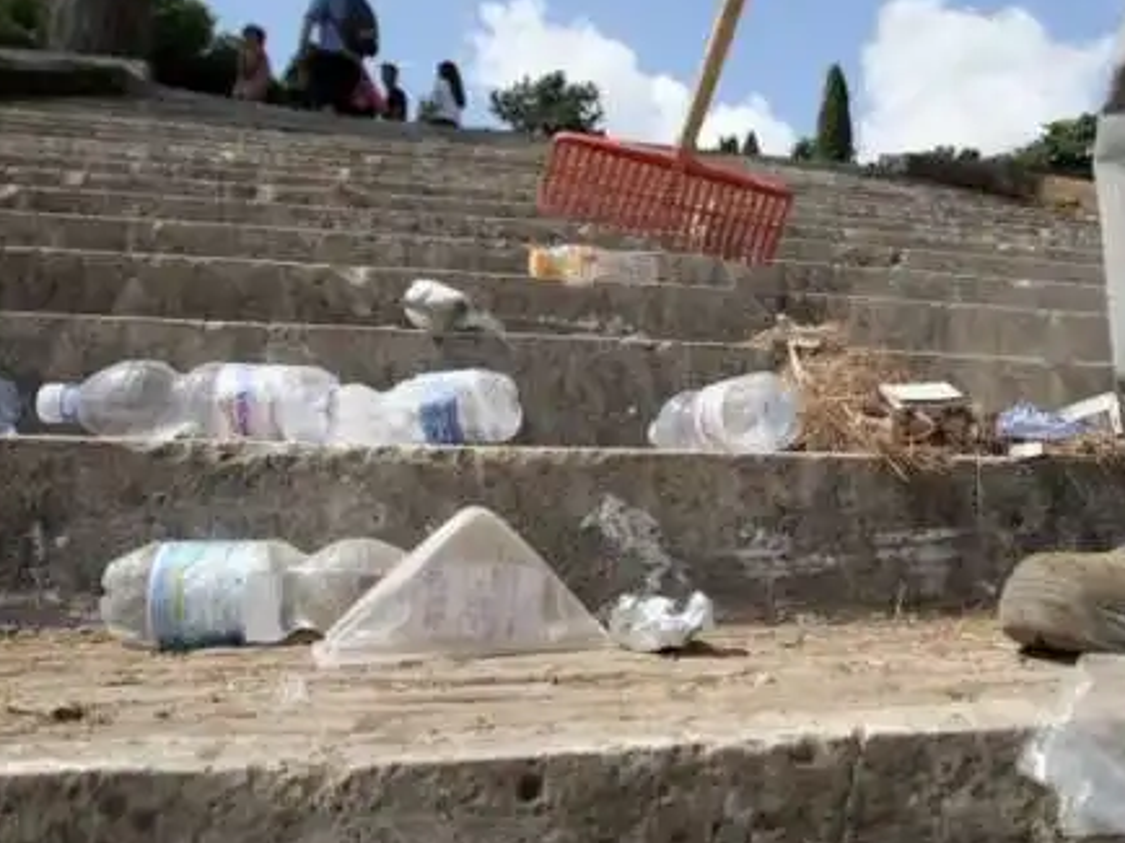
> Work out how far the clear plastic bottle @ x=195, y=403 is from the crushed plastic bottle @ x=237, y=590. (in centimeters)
about 49.7cm
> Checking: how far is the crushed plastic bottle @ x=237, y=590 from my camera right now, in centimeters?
about 156.9cm
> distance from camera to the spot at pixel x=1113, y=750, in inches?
about 50.7in
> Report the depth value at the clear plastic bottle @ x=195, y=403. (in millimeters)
about 2011mm
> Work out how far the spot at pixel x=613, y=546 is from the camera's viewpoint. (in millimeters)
about 1739mm
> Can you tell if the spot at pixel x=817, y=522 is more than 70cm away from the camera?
yes
